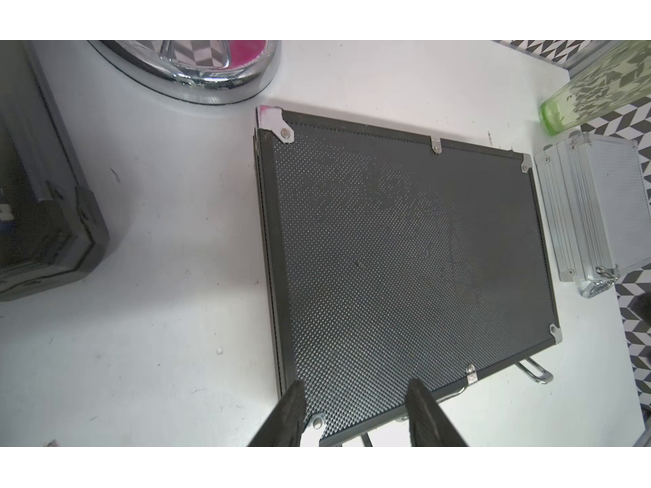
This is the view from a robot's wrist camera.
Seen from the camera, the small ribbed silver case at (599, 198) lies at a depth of 0.325 metres.
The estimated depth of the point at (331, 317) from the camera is 0.167 metres.
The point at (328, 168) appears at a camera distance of 0.180 metres.
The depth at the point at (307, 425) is 0.152 metres.
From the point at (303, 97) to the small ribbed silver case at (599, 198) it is 0.428 metres.
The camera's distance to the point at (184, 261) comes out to 0.169 metres.
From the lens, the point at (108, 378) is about 0.144 metres away.
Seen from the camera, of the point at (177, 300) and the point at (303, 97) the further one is the point at (303, 97).
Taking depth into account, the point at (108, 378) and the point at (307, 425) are 0.131 metres apart.
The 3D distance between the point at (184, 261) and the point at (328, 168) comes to 0.128 metres.
